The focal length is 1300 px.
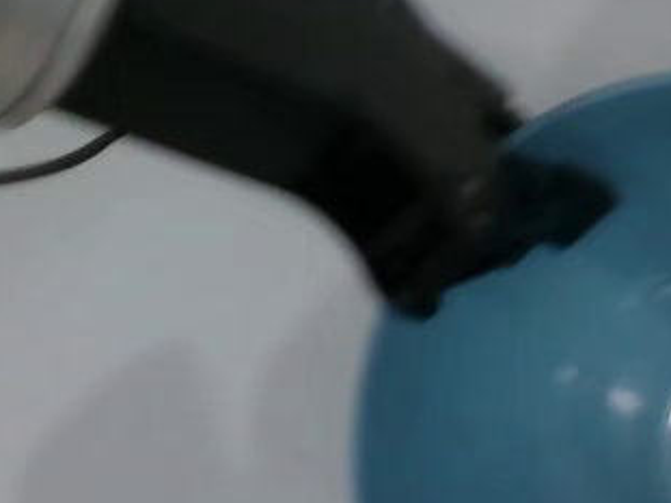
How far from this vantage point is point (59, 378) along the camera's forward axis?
0.476 metres

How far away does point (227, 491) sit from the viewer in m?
0.414

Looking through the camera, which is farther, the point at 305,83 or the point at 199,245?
the point at 199,245

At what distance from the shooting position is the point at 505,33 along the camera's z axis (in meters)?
0.432

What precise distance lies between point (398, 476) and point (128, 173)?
218mm

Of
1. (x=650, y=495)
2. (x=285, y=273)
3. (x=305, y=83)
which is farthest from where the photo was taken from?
(x=285, y=273)

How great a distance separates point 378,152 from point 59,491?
0.237 meters

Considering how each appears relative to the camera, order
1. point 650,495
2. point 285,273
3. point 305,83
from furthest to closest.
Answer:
point 285,273
point 650,495
point 305,83

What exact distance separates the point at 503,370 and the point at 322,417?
8.1 cm

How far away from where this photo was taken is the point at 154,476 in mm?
433

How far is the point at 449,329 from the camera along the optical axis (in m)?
0.340

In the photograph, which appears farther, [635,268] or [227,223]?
[227,223]

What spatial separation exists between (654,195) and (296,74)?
11.8 cm

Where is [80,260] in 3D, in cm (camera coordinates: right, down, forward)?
(-9.7, 0.3, 49.7)

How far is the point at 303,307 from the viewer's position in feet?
1.407

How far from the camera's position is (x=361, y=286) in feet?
1.378

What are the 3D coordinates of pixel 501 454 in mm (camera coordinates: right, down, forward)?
(43, 52, 341)

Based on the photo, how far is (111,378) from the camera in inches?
18.17

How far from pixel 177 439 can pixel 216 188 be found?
0.094 m

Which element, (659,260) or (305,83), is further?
(659,260)

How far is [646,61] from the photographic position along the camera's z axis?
39.8 centimetres

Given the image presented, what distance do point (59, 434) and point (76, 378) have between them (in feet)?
0.067

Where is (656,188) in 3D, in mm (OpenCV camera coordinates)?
(80, -16, 326)
